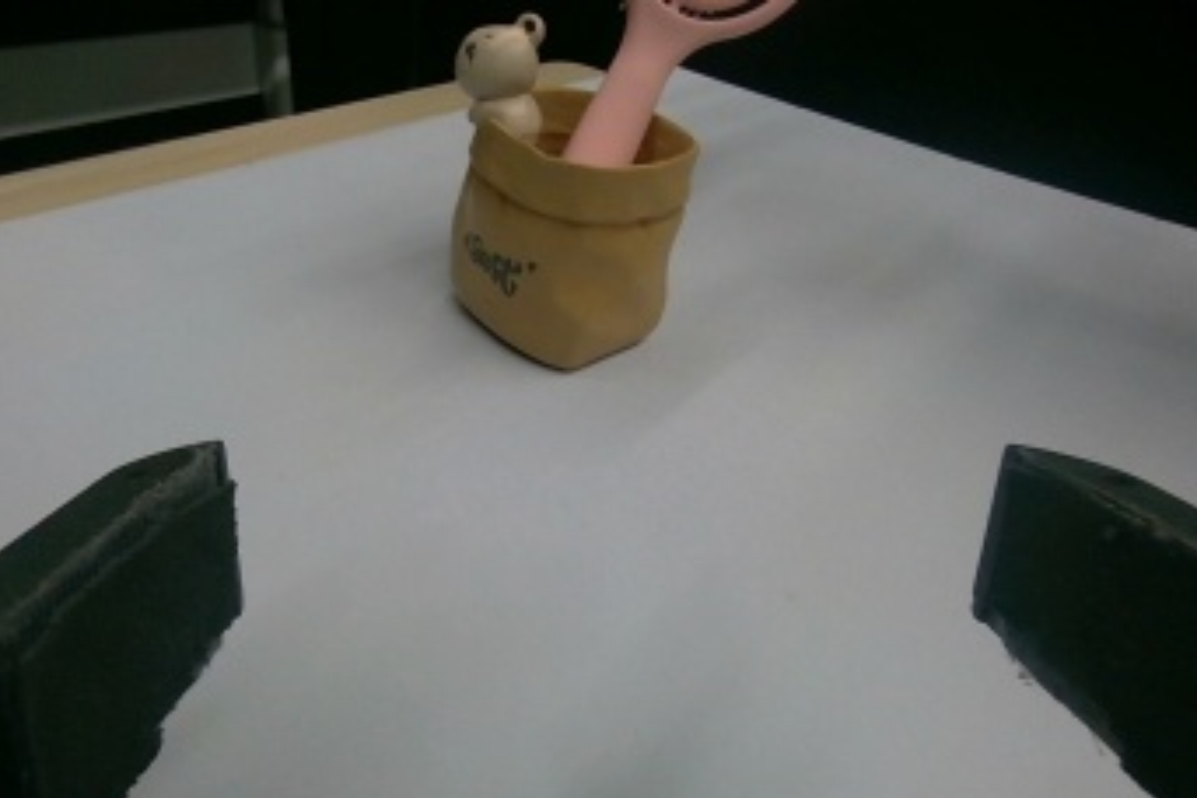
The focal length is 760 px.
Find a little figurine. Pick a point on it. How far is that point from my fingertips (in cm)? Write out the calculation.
Where the fingertips would meet: at (604, 470), depth ≈ 11.4 cm
Little figurine: at (498, 47), depth ≈ 24.1 cm
Ahead = object depth - fingertip depth = 24.1 - 11.4 = 12.7 cm
Right of the fingertips ≈ -2.3 cm
Down from the fingertips ≈ -12.6 cm
Total distance = √(ahead² + right² + down²) = √(12.7² + (-2.3)² + (-12.6)²) = 18.0 cm
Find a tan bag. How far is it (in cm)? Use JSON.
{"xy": [561, 225], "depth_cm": 24.2}
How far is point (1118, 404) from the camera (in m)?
0.31
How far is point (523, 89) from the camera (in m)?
0.25
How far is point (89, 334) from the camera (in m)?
0.26
